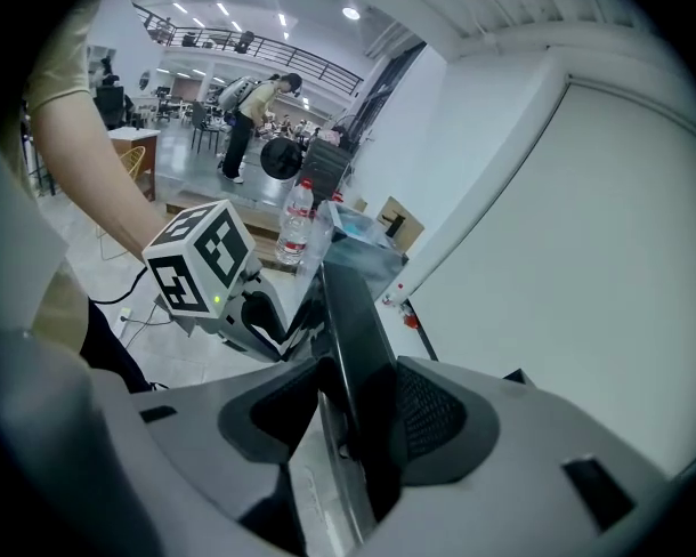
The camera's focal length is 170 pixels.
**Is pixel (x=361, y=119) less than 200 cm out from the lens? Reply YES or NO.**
NO

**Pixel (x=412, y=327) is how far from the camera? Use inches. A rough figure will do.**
50 in

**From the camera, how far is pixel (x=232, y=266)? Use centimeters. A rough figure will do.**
14 cm

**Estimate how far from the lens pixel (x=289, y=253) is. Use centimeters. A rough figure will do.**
150 cm

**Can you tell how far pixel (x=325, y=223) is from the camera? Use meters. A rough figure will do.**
1.02 m

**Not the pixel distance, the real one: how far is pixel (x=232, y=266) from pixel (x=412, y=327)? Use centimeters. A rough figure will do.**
133 cm

